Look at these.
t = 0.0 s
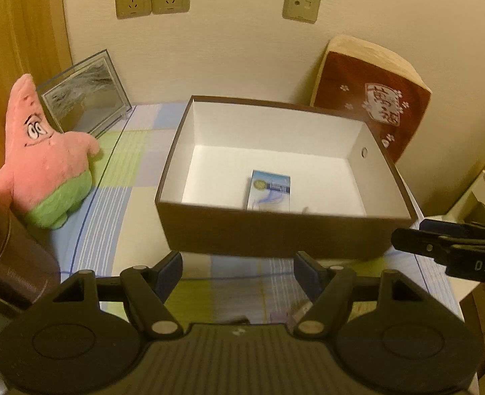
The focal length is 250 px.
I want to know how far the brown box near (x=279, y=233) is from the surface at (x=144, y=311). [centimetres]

about 24.4 centimetres

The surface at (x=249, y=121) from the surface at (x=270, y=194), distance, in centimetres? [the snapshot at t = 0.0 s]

about 15.8 centimetres

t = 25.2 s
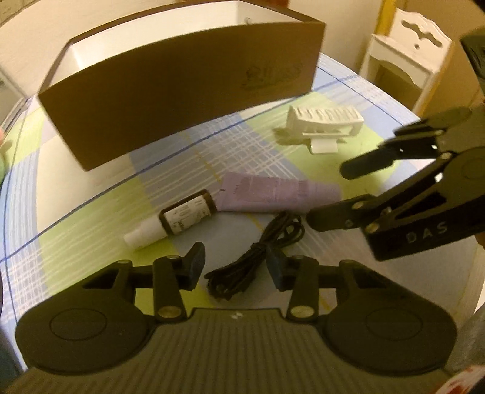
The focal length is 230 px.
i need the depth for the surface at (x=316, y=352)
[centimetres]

about 4.3 centimetres

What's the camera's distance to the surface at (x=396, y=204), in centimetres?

about 9.5 centimetres

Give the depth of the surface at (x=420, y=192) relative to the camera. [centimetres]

about 8.9 centimetres

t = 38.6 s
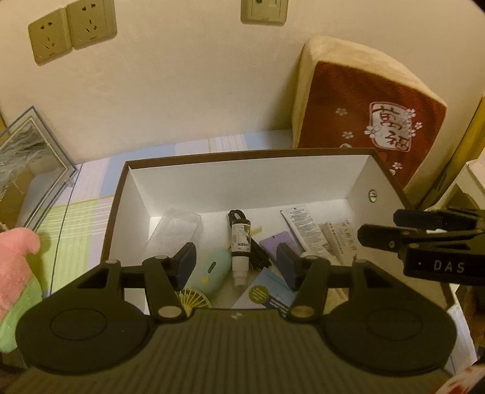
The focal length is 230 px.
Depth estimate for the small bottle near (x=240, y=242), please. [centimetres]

about 27.1 centimetres

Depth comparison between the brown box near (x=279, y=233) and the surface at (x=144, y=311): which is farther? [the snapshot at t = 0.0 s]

the brown box near (x=279, y=233)

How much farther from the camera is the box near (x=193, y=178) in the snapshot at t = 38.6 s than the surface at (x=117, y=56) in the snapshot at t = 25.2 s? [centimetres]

13.4 centimetres

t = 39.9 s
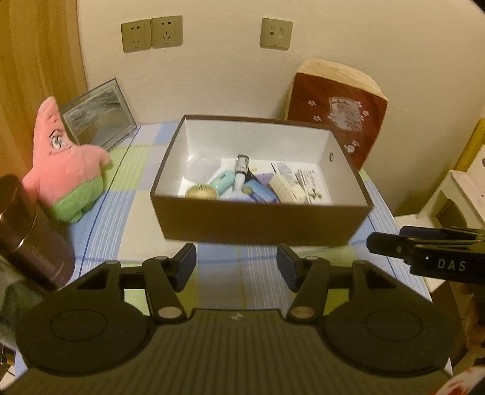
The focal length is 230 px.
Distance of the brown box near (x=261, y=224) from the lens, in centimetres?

about 33.6 centimetres

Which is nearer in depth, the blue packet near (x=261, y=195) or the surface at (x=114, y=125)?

the blue packet near (x=261, y=195)

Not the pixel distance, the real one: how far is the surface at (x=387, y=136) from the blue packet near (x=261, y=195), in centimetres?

about 74.1 centimetres

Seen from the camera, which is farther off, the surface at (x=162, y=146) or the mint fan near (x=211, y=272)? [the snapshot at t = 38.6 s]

the surface at (x=162, y=146)

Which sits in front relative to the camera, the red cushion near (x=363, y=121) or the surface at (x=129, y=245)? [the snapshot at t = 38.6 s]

the surface at (x=129, y=245)

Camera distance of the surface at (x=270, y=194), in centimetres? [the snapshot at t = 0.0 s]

about 38.5 centimetres

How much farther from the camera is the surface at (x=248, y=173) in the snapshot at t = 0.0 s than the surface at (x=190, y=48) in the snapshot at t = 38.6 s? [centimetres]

13.8 centimetres

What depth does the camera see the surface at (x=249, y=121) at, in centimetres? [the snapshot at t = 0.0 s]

about 45.6 centimetres

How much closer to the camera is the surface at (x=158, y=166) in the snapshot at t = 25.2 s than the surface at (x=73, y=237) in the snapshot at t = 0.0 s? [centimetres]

10.5 centimetres

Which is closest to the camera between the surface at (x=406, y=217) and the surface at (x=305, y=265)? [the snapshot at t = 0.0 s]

the surface at (x=305, y=265)

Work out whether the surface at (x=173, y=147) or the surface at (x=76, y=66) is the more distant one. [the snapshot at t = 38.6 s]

the surface at (x=173, y=147)

